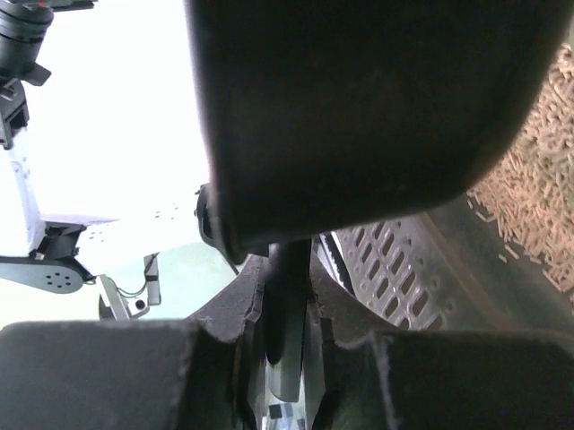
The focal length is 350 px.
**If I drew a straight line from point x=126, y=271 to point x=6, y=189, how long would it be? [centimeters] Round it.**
The distance is about 55 cm.

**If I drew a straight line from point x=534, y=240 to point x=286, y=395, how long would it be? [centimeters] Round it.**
The distance is about 13 cm.

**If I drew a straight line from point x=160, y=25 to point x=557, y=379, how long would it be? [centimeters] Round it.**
The distance is about 76 cm.

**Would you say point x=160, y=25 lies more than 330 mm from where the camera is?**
yes

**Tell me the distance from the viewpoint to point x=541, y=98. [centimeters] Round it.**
It's about 13 cm away.

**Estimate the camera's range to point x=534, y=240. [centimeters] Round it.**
Looks like 16 cm.

